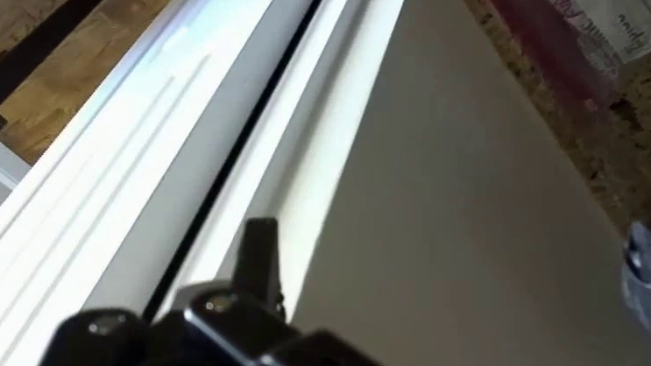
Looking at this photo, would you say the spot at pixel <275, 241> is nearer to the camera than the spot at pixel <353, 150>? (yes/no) Yes
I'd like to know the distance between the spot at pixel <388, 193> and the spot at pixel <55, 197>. 0.485 m
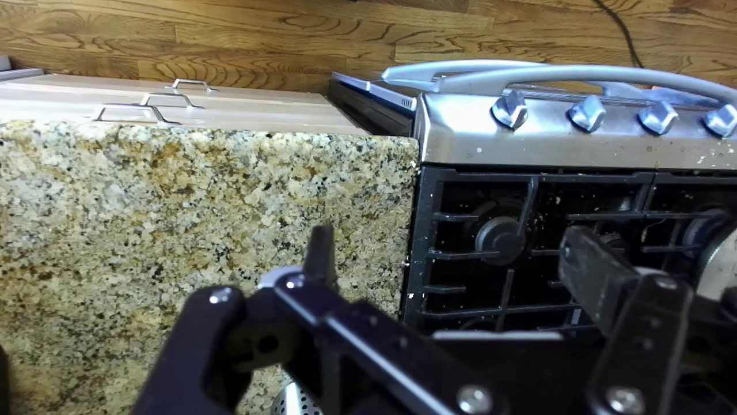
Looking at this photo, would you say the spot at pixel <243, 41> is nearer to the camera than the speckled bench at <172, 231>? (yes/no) No
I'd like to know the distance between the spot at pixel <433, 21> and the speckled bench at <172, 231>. 1.267 m
